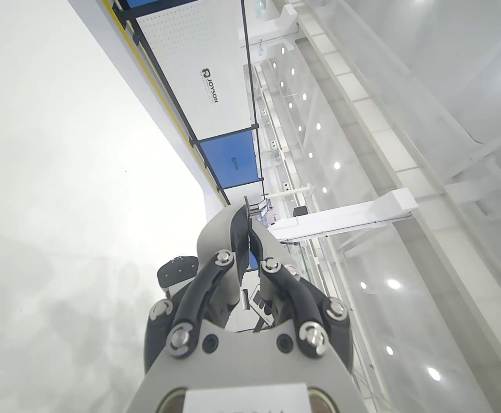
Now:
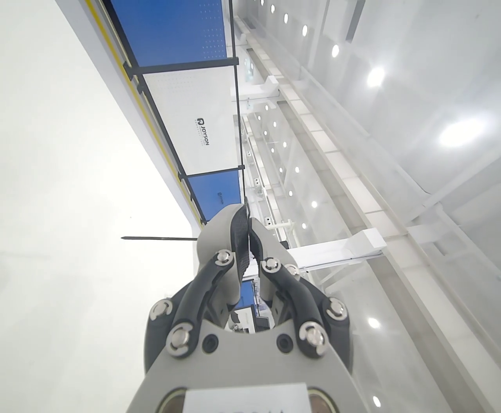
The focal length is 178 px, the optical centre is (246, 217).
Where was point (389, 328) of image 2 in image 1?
[410, 289]
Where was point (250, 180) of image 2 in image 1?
[266, 144]
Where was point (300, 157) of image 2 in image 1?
[322, 110]
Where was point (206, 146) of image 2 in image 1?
[215, 104]
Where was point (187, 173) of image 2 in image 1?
[198, 137]
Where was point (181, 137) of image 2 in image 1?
[187, 94]
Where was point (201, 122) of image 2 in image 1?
[207, 73]
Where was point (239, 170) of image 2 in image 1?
[253, 130]
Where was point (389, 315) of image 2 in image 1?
[412, 278]
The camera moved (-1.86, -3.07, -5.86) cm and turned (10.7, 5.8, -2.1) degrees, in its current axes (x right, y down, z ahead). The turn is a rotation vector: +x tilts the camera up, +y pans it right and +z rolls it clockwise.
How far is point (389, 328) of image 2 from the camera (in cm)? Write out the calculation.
Match in image 1: (410, 289)
Lens distortion: small
With the camera's turn undone = (410, 289) rotated by (-10.7, -5.8, 2.1) degrees = (390, 329)
Parallax in x = 390 - 389 = 1 px, too small to triangulate
Estimated depth ≈ 306.5 cm
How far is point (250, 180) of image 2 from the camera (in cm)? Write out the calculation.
Match in image 1: (266, 144)
Lens distortion: small
With the camera's turn undone = (266, 144) rotated by (-10.7, -5.8, 2.1) degrees = (249, 181)
Parallax in x = 249 - 250 = -1 px, too small to triangulate
Estimated depth ≈ 601.3 cm
